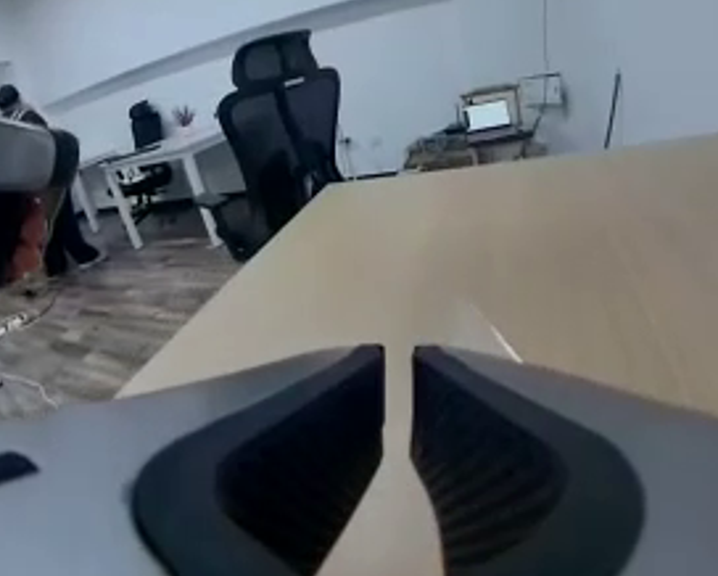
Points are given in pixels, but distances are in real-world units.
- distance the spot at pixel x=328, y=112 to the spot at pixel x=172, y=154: 1.36 m
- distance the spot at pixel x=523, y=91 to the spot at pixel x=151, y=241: 2.84 m
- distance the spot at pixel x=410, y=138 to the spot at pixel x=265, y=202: 1.64 m
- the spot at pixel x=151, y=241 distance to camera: 2.88 m
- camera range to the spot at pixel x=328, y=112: 1.22 m
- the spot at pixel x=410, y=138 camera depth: 2.54 m
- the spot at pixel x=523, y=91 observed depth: 2.07 m
